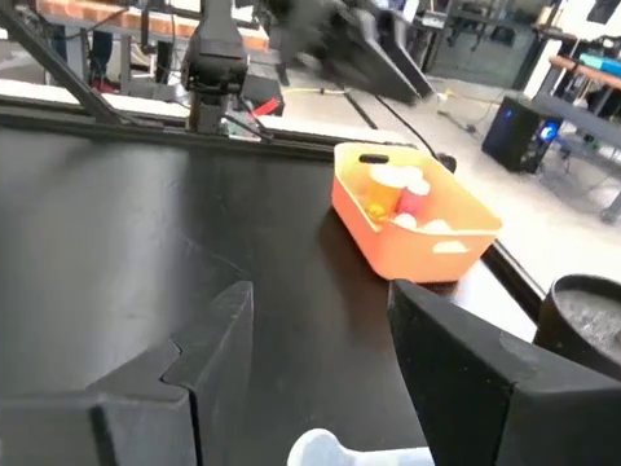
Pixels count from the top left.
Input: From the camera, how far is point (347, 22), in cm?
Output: 31.5 cm
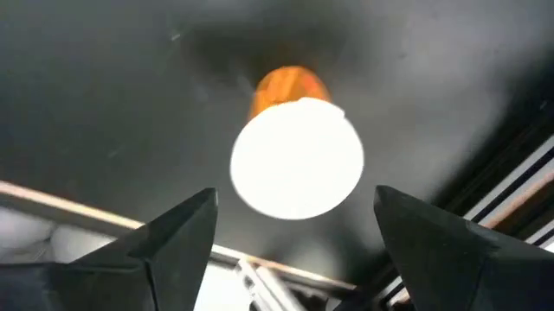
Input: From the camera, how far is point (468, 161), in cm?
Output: 17.5 cm
